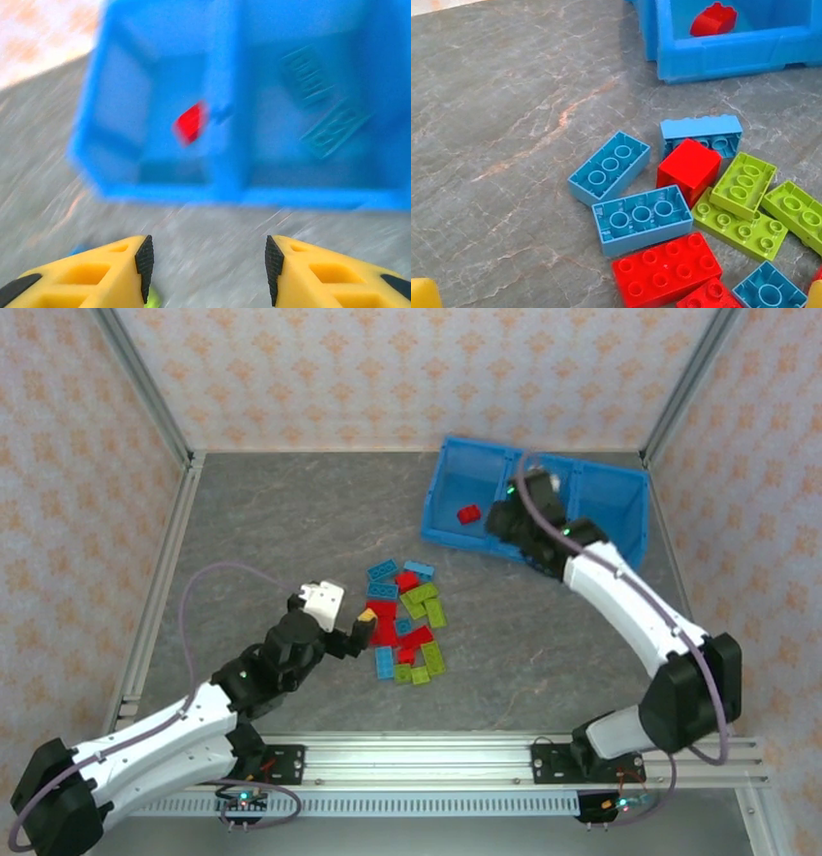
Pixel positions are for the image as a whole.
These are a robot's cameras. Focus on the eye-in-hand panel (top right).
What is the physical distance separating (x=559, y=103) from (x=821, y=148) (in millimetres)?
241

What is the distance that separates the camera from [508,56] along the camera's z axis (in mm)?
431

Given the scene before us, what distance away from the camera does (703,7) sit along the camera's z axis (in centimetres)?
48.7

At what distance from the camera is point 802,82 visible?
384 millimetres

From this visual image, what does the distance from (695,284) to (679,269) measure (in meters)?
0.013

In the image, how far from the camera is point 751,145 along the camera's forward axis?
33.0 cm

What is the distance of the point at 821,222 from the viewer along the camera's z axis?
10.27 inches

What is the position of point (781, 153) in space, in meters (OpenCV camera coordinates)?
(0.141, 0.000, 0.323)

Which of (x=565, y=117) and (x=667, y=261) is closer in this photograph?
(x=667, y=261)

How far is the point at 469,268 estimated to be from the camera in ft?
0.859

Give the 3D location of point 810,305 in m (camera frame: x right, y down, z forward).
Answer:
(0.048, 0.037, 0.093)

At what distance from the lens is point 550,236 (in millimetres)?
277

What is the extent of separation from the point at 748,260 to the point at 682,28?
0.973 ft

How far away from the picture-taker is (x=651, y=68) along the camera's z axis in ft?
1.341

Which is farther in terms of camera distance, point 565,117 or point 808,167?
point 565,117

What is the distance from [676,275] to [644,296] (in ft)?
0.076

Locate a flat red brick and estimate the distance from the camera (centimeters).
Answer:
[667, 272], 23.7 centimeters

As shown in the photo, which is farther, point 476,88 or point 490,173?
point 476,88
